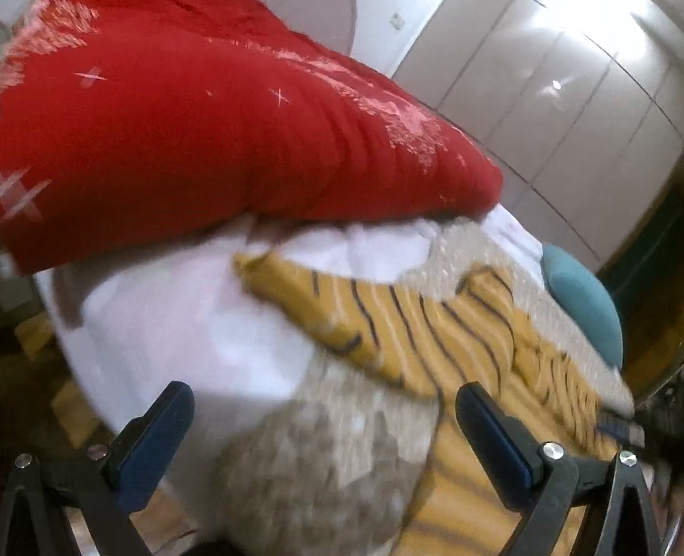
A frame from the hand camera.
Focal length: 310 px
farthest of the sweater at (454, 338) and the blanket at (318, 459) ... sweater
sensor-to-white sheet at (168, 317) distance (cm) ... 15.9
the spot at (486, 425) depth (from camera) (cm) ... 8.1
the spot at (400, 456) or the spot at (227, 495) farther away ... spot at (400, 456)
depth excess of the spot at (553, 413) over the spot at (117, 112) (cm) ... 18.3
